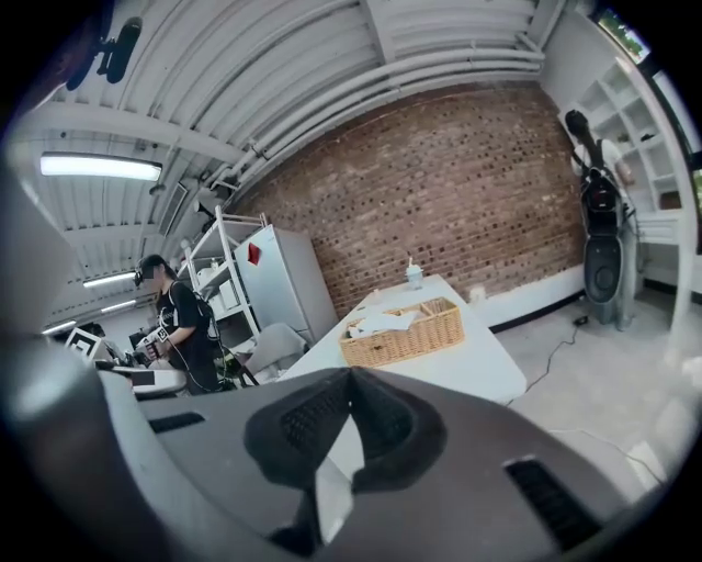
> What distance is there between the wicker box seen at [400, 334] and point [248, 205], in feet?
8.1
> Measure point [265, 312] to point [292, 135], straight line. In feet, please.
5.7
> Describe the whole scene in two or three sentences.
A wide-angle camera looks past dark gripper parts toward a white table holding a wicker basket with white items in it and a cup with a straw. Behind the table is a brown brick wall, with a pale cabinet and white shelving to its left, under a white ribbed ceiling. A person in dark clothes and a cap is on the left, and another figure wearing dark gear stands on the right near white shelves.
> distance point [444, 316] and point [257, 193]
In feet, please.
8.0
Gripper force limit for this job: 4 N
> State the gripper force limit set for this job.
4 N
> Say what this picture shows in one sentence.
A fisheye view from a gripper shows a white table with a wicker basket and a cup on it, in a room with a brick wall and people working nearby.
